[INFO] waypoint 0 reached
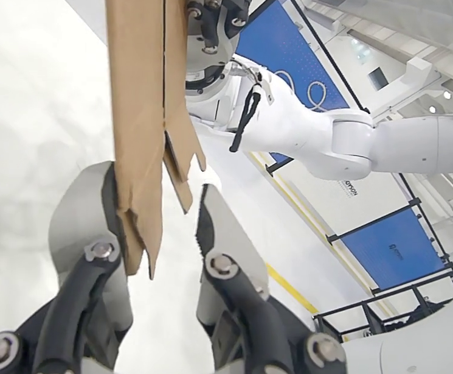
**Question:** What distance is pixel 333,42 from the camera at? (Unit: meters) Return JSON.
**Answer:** {"result_m": 5.81}

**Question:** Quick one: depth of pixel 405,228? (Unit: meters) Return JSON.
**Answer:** {"result_m": 3.86}

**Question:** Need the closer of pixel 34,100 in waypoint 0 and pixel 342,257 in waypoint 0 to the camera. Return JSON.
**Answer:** {"result": "pixel 34,100 in waypoint 0"}

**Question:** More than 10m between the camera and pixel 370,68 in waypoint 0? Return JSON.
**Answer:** {"result": false}

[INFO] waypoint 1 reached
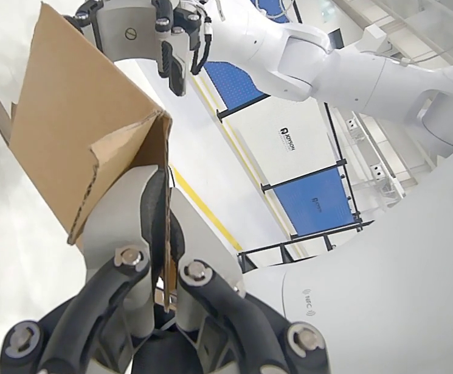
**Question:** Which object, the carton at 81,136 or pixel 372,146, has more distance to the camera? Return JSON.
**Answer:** {"result": "pixel 372,146"}

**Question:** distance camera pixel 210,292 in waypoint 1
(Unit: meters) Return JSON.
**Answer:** {"result_m": 0.08}

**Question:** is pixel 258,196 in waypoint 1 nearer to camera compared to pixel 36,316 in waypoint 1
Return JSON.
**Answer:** {"result": false}

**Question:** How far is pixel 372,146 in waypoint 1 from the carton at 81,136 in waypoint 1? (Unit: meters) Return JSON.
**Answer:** {"result_m": 6.10}

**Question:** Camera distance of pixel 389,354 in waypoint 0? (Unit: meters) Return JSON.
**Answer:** {"result_m": 0.42}

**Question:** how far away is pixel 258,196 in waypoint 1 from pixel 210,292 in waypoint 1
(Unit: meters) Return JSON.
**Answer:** {"result_m": 4.09}

